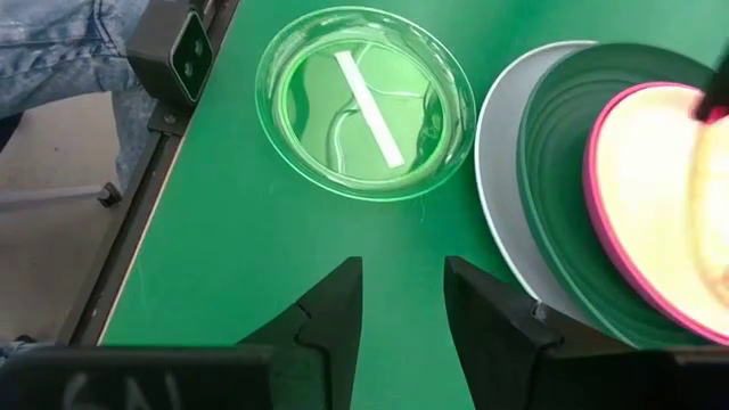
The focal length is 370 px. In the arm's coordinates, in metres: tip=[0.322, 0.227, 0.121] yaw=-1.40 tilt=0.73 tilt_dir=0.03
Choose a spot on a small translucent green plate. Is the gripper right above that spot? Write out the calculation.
Small translucent green plate: pixel (366, 104)
Spot straight below the gripper: (359, 309)
Offset right in the image ≈ 0.002 m
Offset up in the image ≈ 0.148 m
Image right, in the arm's axes = (cos(yaw), sin(yaw)) = (cos(-1.40), sin(-1.40)) = (0.170, -0.985)
Image up, in the arm's axes = (-sin(yaw), cos(yaw)) = (0.985, 0.170)
Move = offset right × image right + offset up × image up = 0.002 × (0.170, -0.985) + 0.148 × (0.985, 0.170) = (0.146, 0.023) m
New position = tip + move = (0.322, 0.227) + (0.146, 0.023) = (0.468, 0.250) m
Length of the move = √(0.146² + 0.023²) = 0.148 m
Lined up (within 0.02 m)? 0.148 ≥ 0.02, so no
